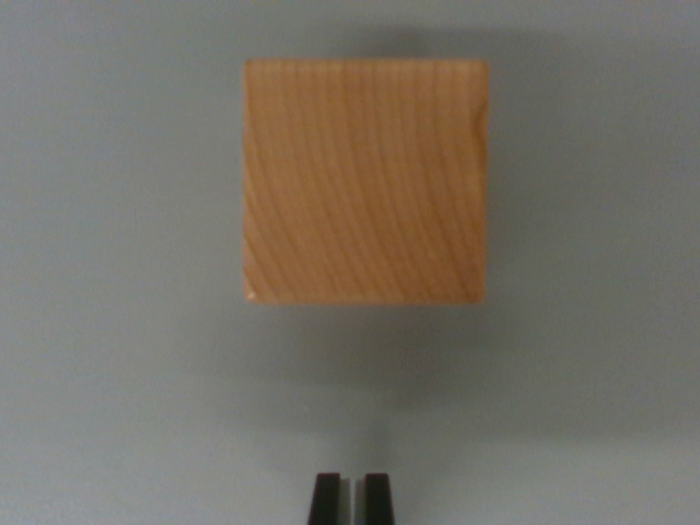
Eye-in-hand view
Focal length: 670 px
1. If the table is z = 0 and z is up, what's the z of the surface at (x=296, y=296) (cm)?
~4.2 centimeters
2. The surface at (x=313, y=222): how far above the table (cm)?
~4.2 centimeters
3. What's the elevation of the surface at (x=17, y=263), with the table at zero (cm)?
~0.0 centimeters
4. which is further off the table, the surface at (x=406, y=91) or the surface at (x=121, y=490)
The surface at (x=406, y=91)
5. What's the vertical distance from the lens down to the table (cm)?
~16.2 centimeters
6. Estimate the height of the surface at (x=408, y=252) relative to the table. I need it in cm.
~4.2 centimeters
